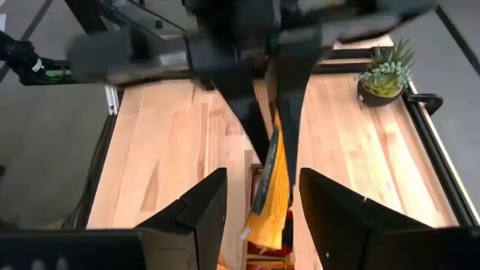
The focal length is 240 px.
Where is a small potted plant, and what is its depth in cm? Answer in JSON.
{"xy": [384, 79], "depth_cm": 53.9}
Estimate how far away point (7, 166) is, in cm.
147.2
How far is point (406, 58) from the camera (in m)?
0.514
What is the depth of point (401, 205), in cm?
48.0
